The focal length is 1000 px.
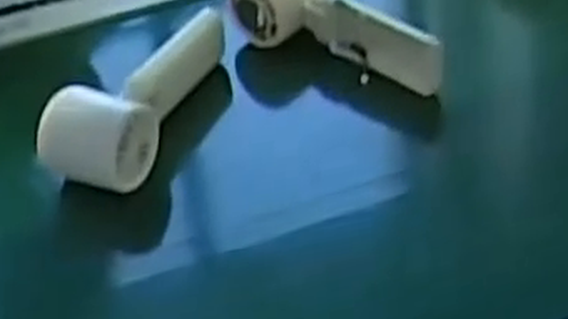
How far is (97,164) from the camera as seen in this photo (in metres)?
0.596

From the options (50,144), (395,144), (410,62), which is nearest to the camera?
(50,144)

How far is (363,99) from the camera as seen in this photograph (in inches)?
28.80

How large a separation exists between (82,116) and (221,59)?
0.548 feet

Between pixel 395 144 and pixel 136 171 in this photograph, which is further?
pixel 395 144

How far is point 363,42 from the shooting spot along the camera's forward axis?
0.683 meters

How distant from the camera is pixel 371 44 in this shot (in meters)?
0.680

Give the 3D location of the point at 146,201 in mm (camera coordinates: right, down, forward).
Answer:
(-90, 27, 651)

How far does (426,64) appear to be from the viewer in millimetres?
653

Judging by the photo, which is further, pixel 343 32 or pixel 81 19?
pixel 81 19

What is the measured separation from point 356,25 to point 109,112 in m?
0.187

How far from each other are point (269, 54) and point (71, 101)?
19.0 cm

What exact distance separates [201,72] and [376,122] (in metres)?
0.137

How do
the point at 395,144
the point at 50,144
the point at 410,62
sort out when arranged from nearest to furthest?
the point at 50,144, the point at 410,62, the point at 395,144

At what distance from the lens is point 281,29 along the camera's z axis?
0.701 metres

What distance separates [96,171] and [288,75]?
20.3 cm

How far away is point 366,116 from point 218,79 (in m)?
0.113

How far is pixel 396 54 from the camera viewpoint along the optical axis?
2.192ft

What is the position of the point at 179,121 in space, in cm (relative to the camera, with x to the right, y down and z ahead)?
(-7.4, -2.7, 70.5)

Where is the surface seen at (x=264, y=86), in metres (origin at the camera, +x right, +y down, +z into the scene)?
(-0.015, -0.056, 0.756)

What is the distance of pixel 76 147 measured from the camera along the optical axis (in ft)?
1.960

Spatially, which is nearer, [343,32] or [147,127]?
[147,127]

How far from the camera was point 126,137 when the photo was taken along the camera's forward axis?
1.963 feet
